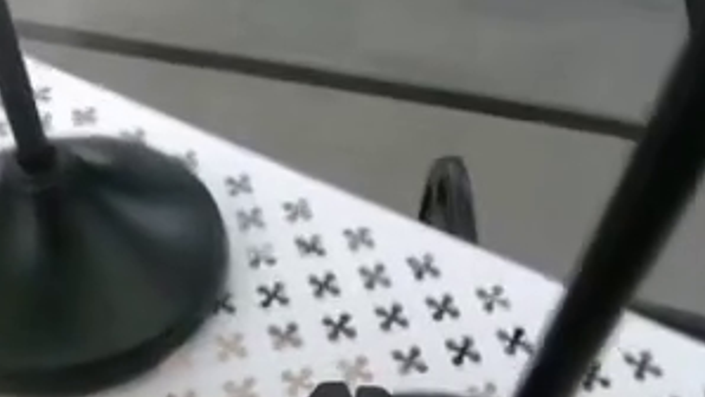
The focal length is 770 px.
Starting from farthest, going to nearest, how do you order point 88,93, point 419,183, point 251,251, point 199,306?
1. point 419,183
2. point 88,93
3. point 251,251
4. point 199,306

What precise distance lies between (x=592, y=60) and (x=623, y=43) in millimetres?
130

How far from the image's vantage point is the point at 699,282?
1.57 m

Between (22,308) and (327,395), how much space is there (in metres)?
0.07

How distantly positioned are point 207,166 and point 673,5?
2395mm

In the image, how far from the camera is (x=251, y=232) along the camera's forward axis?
6.83 inches

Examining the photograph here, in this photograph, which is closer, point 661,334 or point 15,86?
point 15,86

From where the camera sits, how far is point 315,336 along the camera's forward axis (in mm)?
154

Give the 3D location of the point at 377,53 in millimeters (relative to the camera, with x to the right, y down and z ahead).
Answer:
(57, -366, 2045)

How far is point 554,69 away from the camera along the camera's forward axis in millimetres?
2060

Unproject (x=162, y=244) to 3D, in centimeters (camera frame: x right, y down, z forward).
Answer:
(-3.8, 0.9, 15.3)

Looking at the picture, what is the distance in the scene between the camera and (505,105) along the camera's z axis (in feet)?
6.34

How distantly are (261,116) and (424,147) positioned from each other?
1.256 ft

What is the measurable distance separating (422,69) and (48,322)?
1.91 m

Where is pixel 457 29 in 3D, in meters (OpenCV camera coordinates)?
(0.273, -0.444, 2.157)

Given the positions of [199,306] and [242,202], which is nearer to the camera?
[199,306]

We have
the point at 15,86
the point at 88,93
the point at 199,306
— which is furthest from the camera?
the point at 88,93

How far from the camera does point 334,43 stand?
6.780ft

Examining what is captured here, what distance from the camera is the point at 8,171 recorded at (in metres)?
0.16

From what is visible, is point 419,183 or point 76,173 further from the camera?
point 419,183

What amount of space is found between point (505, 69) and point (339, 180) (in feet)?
2.02

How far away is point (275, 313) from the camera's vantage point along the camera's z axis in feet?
0.52

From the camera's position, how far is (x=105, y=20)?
207.5 cm
